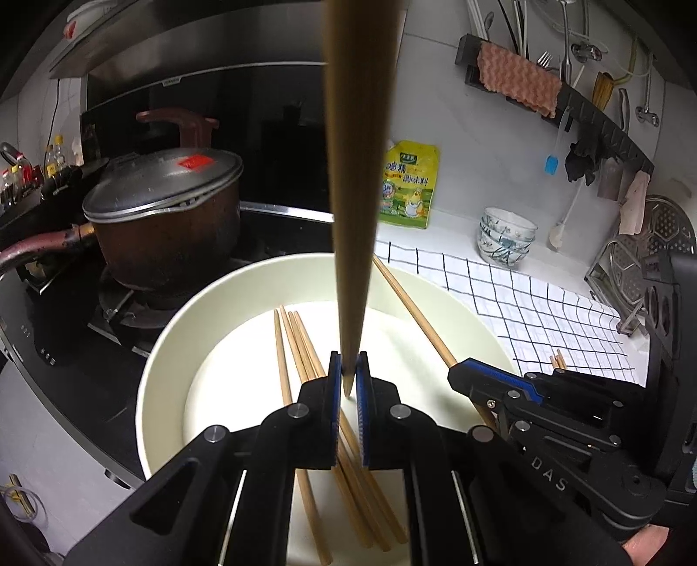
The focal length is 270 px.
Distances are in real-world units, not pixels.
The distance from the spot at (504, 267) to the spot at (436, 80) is thirty-eight centimetres.
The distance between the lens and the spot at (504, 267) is forty-three centimetres.
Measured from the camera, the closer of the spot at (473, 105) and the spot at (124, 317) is the spot at (124, 317).
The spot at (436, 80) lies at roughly thirty-seven centimetres from the camera.
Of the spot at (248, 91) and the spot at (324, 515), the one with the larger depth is the spot at (248, 91).
